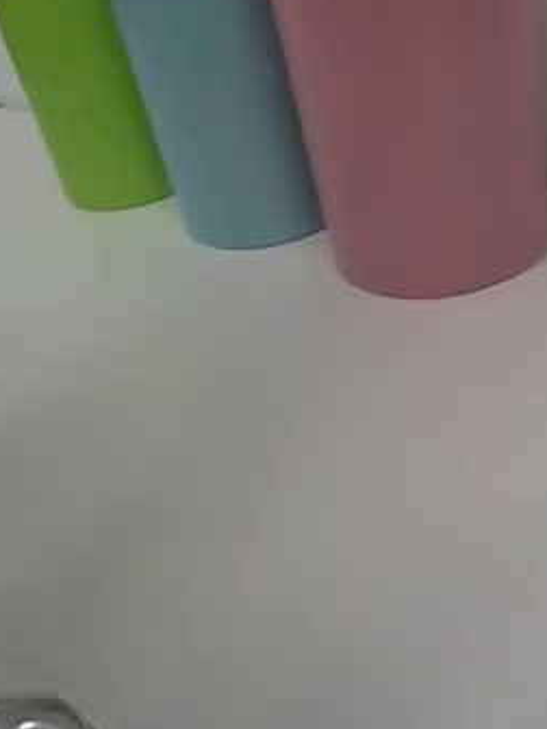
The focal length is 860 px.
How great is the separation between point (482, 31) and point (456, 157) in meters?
0.071

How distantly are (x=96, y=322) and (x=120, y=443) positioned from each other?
0.476 feet

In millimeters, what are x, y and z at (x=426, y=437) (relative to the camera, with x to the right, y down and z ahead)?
(78, 36, 439)

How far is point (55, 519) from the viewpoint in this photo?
452 millimetres

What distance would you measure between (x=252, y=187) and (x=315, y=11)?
183 millimetres

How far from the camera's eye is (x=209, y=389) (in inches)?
20.25

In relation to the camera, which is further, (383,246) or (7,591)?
(383,246)

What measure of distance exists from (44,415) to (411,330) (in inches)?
9.02

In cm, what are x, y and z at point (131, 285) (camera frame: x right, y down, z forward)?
(-10.7, -6.1, 64.3)

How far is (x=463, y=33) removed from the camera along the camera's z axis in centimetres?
43.8

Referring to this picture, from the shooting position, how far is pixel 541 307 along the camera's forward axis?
505mm

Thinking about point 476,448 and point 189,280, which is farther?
point 189,280

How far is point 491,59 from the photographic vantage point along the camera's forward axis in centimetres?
45.1

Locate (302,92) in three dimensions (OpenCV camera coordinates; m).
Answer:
(0.018, -0.164, 0.502)

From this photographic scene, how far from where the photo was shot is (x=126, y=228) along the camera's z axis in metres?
0.727

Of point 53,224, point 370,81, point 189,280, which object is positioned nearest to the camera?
point 370,81

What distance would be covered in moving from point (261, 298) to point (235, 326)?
0.036 metres

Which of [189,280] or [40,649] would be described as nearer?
[40,649]

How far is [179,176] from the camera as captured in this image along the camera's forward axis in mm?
641

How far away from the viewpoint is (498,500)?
395 millimetres

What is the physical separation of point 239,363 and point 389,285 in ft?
0.353

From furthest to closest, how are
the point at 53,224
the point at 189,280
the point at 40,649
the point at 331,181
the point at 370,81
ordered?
the point at 53,224
the point at 189,280
the point at 331,181
the point at 370,81
the point at 40,649

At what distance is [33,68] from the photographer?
27.38 inches
